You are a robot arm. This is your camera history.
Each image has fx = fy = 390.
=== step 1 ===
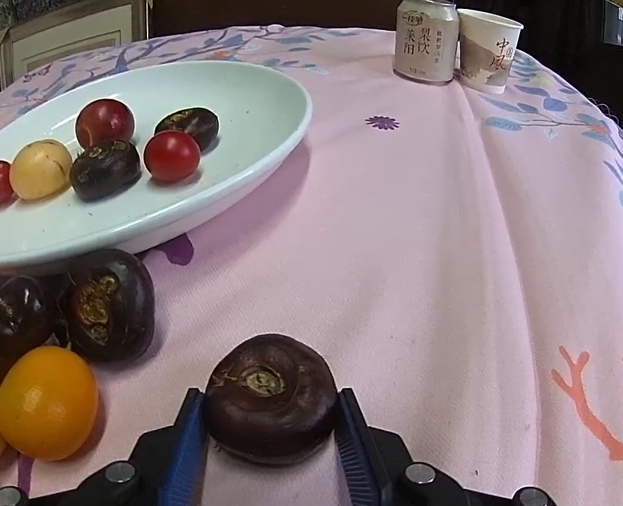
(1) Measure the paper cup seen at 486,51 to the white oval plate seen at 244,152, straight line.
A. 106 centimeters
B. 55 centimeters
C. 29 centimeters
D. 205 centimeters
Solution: C
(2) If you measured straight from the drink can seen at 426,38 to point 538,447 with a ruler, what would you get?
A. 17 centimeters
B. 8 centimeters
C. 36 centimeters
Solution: C
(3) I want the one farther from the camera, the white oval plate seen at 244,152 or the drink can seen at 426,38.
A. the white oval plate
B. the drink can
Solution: B
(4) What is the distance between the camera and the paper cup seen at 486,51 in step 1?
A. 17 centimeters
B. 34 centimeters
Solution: B
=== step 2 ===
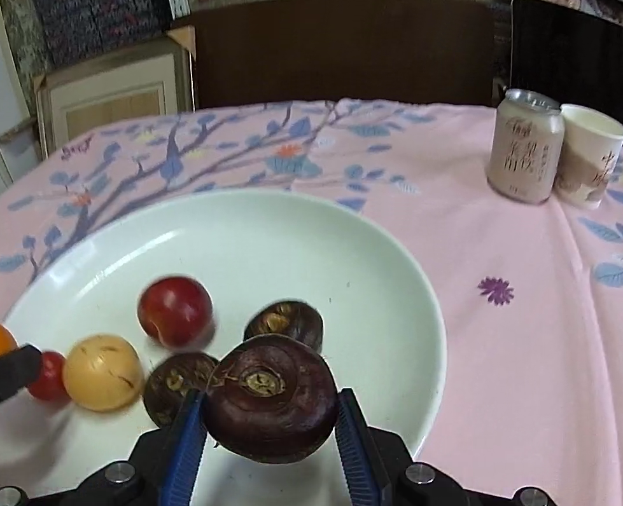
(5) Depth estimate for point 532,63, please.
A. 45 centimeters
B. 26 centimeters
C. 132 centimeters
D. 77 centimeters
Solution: D
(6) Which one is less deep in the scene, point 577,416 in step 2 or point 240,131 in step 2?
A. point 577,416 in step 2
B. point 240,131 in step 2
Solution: A
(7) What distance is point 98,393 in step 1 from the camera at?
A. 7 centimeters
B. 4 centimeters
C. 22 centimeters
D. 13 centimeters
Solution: D
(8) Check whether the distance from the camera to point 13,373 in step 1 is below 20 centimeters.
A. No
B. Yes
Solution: B
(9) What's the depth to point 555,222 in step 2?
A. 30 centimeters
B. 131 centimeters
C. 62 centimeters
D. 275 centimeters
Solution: A
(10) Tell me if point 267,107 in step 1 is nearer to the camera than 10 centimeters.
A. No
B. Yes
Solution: A
